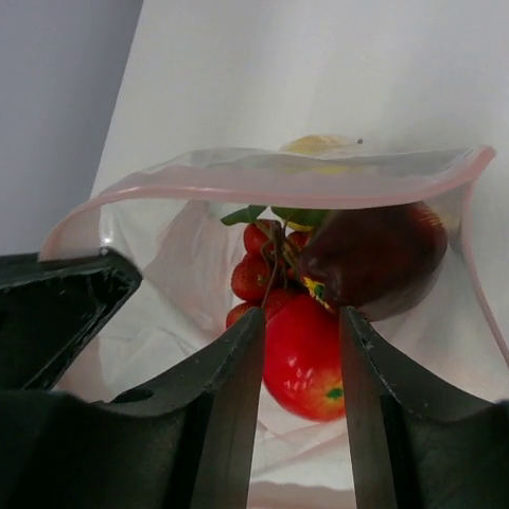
> From the fingertips, how far forward (along the gripper axis) is the red fruit seen at [303, 375]? Don't use digits.
Three centimetres
